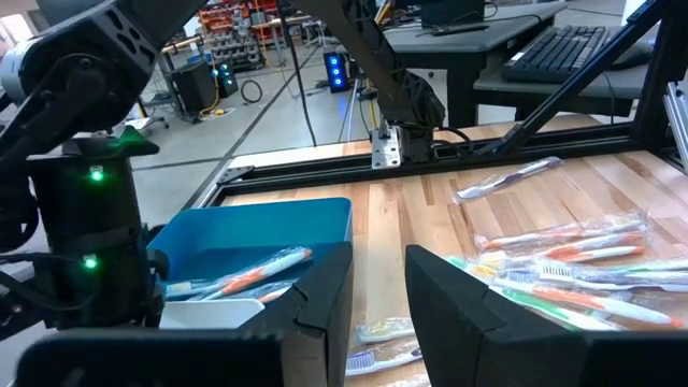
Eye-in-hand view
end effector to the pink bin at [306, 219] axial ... 33 cm
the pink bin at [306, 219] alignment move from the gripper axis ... 7 cm left / 13 cm down
